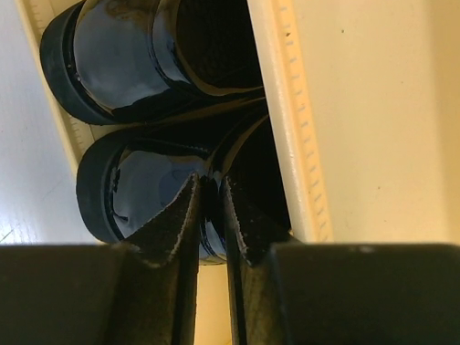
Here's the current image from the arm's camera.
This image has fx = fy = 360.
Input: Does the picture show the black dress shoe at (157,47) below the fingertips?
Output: No.
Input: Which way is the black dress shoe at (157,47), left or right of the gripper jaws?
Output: Left.
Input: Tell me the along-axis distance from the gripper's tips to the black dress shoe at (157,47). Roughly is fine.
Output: Approximately 3cm.
